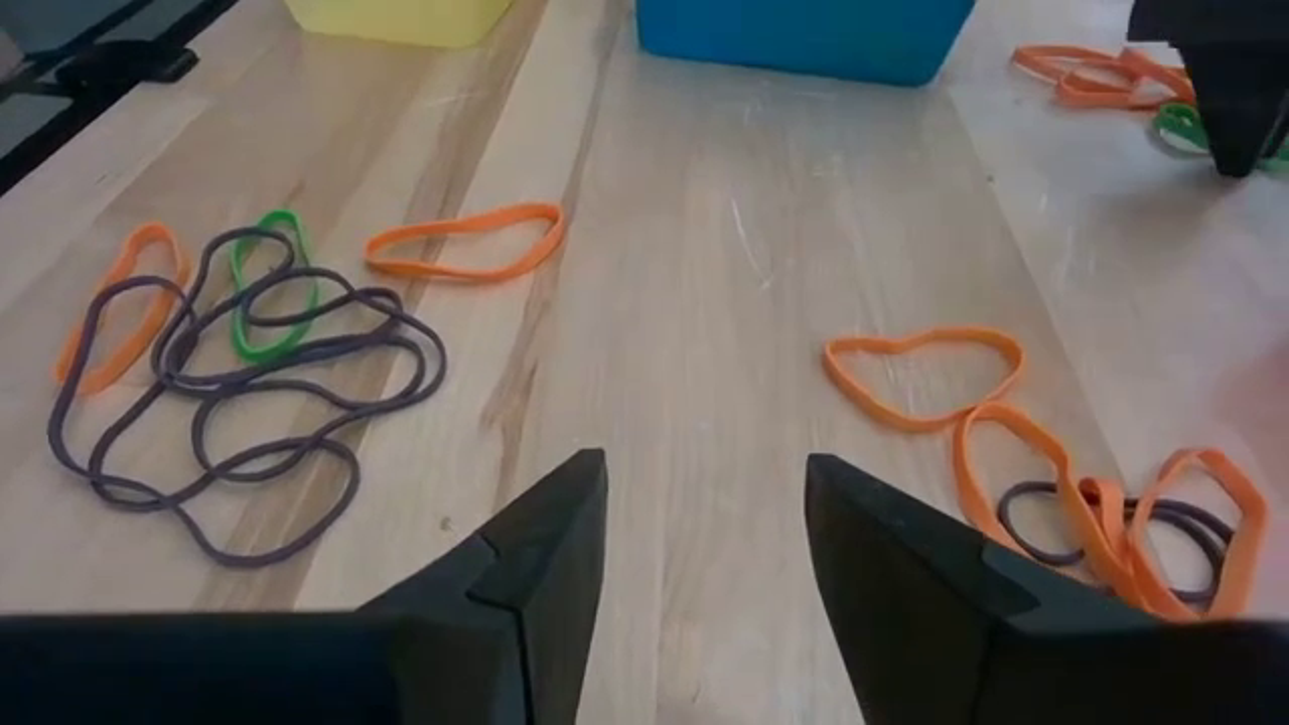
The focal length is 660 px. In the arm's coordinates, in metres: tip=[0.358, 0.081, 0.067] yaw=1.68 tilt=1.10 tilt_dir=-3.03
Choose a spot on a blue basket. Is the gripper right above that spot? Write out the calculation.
Blue basket: pixel (879, 41)
Where the gripper would land: (688, 639)
Gap right in the picture ≈ 0.111 m
Gap up in the picture ≈ 0.296 m
Picture right, in the arm's axes = (cos(yaw), sin(yaw)) = (cos(1.68), sin(1.68)) = (-0.109, 0.994)
Picture up, in the arm's axes = (-sin(yaw), cos(yaw)) = (-0.994, -0.109)
Move = gap right × picture right + gap up × picture up = 0.111 × (-0.109, 0.994) + 0.296 × (-0.994, -0.109) = (-0.306, 0.078) m
Goal = tip + move = (0.358, 0.081) + (-0.306, 0.078) = (0.052, 0.159) m
Length of the move = √((-0.306)² + 0.078²) = 0.316 m
Lined up (within 0.02 m)? 0.316 ≥ 0.02, so no
